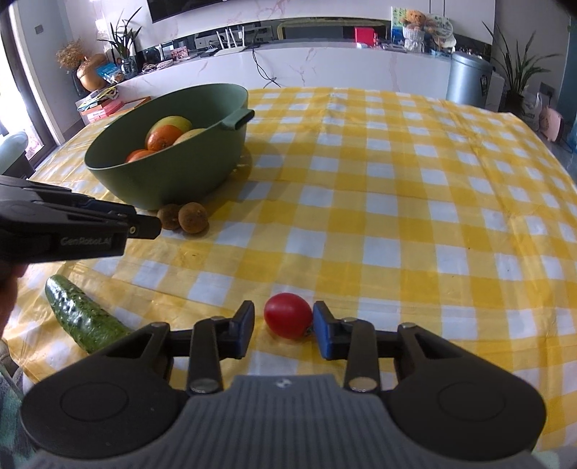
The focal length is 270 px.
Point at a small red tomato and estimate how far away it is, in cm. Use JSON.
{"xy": [287, 313], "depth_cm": 14.1}
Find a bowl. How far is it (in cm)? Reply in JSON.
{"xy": [181, 173], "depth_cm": 21.7}
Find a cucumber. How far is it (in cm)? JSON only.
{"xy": [87, 323], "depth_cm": 14.8}
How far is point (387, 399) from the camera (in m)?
0.051
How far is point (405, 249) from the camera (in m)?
0.204
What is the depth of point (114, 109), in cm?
164.6
